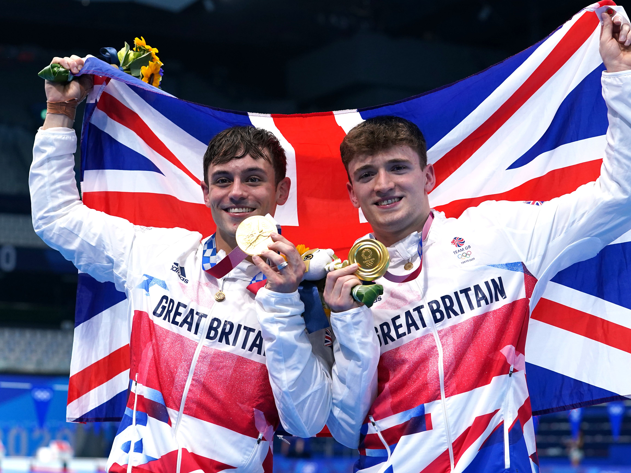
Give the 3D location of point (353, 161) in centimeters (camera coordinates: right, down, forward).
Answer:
(14, -28, 268)

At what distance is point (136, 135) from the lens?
11.1 ft

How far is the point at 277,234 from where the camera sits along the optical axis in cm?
231

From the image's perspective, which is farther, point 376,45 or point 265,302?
point 376,45

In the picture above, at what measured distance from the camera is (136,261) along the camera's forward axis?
2.76m

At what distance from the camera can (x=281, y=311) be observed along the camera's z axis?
231cm

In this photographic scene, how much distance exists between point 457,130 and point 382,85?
899cm

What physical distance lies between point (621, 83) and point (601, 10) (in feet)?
1.07

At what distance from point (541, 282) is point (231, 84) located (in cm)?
1216

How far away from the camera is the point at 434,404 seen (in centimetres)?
236

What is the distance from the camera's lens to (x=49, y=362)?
14080 mm

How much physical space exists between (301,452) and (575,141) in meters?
9.71

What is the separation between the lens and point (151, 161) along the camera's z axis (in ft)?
11.1

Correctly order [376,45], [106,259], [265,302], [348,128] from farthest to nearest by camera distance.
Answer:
[376,45] → [348,128] → [106,259] → [265,302]

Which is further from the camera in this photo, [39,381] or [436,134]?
[39,381]

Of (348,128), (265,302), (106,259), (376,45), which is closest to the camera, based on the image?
(265,302)

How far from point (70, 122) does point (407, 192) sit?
56.1 inches

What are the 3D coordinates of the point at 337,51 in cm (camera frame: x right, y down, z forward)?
(37, -311, 1224)

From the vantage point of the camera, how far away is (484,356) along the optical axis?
239 cm

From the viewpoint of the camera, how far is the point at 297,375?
2.31 meters

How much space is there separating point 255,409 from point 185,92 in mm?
11850

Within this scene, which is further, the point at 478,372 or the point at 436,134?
the point at 436,134

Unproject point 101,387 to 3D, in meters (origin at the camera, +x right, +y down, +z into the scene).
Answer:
(-0.93, 0.65, 3.18)
